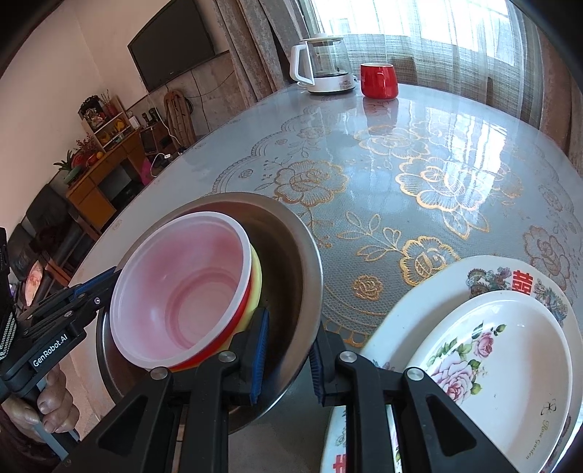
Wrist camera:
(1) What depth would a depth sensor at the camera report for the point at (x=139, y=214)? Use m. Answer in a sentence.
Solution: Seen from the camera, the point at (x=139, y=214) lies at a depth of 0.314 m.
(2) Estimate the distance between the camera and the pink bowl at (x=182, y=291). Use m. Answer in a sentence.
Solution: The z-distance from the camera to the pink bowl at (x=182, y=291) is 0.171 m.
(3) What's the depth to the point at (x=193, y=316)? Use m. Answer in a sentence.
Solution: In camera coordinates, the point at (x=193, y=316) has a depth of 0.162 m.
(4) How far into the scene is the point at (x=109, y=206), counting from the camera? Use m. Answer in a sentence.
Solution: Measured from the camera, the point at (x=109, y=206) is 1.895 m away.
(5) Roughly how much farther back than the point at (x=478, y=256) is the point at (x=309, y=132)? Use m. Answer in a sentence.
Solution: Measured from the camera, the point at (x=309, y=132) sits behind the point at (x=478, y=256) by 0.226 m.
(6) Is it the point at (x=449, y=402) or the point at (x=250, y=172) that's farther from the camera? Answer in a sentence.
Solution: Measured from the camera, the farther of the point at (x=449, y=402) and the point at (x=250, y=172) is the point at (x=250, y=172).
